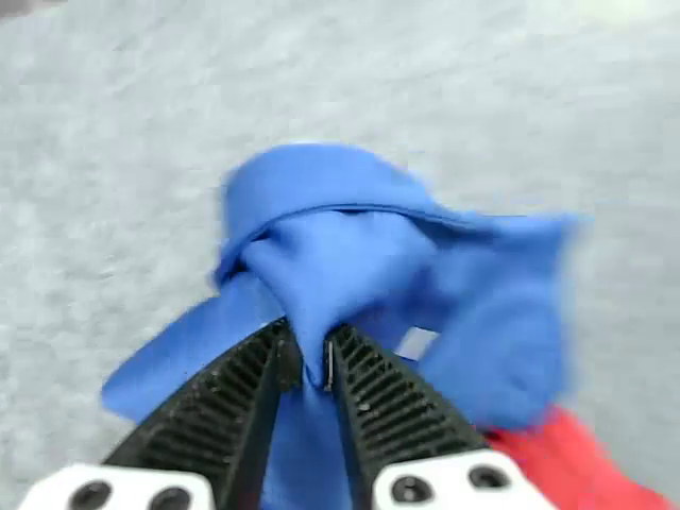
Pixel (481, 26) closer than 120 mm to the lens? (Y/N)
N

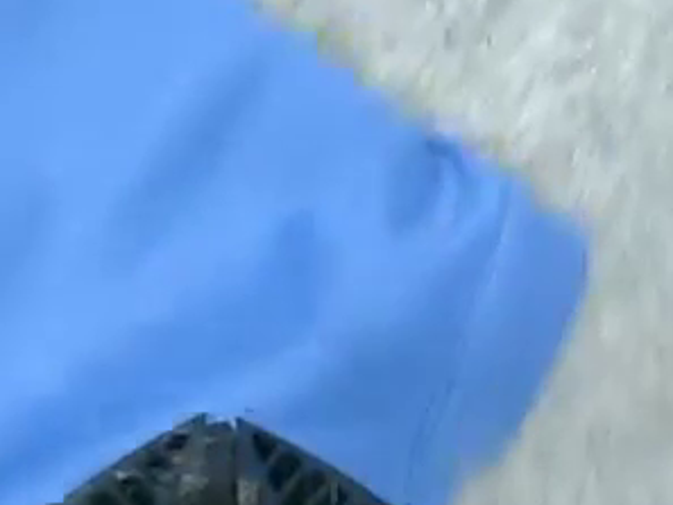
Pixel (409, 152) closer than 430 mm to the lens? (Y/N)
Y

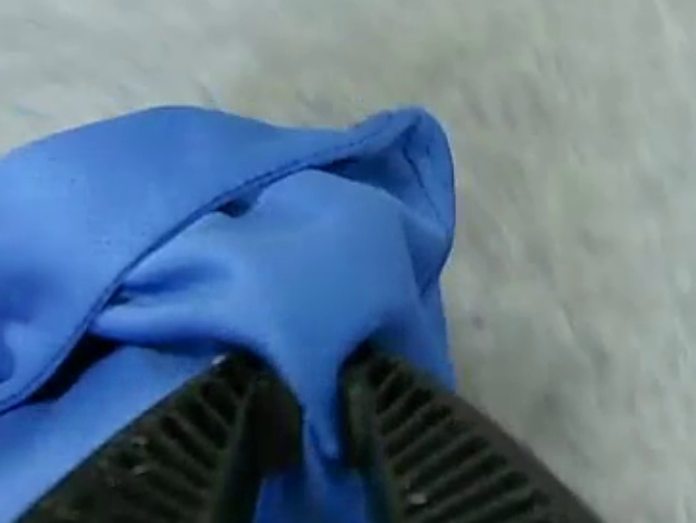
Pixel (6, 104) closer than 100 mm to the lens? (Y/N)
N

